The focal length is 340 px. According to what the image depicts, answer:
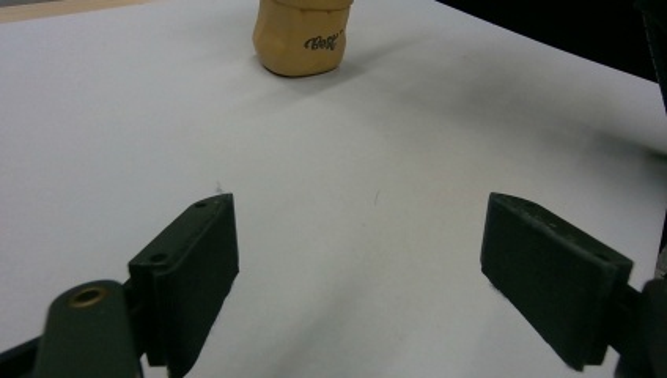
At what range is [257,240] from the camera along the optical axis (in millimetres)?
183

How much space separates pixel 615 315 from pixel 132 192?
21.1cm

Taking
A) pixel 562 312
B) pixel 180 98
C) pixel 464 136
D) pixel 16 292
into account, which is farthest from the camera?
pixel 464 136

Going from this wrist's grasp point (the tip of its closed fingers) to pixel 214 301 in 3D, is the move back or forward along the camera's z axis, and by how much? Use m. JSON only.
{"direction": "back", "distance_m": 0.030}

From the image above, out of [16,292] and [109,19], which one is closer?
[16,292]

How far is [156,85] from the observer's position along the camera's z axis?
268 millimetres

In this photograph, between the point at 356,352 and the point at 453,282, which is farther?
the point at 453,282

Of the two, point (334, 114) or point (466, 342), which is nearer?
point (466, 342)

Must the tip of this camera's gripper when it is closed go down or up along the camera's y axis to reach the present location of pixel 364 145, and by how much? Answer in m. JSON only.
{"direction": "up", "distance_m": 0.040}

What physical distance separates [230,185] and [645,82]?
54.6 cm

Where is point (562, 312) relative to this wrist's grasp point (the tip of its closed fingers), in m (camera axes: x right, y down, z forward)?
(0.041, 0.020, -0.039)

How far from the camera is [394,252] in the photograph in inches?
7.52

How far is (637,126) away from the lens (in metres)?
0.35

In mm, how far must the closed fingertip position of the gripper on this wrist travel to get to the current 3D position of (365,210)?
97

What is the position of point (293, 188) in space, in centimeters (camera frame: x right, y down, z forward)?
(-2.5, -0.1, 21.3)

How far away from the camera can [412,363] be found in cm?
15.0

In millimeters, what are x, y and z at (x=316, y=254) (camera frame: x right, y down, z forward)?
(-9, 35, 182)

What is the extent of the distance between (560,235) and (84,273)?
0.610ft

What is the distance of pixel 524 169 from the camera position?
0.27m

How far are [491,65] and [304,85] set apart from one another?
242 millimetres

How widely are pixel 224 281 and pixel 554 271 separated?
80mm

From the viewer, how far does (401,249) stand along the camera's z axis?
0.19 m

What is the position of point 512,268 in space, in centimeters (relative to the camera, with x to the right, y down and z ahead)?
(4.7, 2.1, 8.9)

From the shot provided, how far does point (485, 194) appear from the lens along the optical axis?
237 mm

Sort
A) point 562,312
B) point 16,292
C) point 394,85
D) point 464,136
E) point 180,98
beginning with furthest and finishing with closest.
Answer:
point 394,85 → point 464,136 → point 180,98 → point 16,292 → point 562,312

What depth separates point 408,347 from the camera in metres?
0.15

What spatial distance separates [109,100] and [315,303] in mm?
213
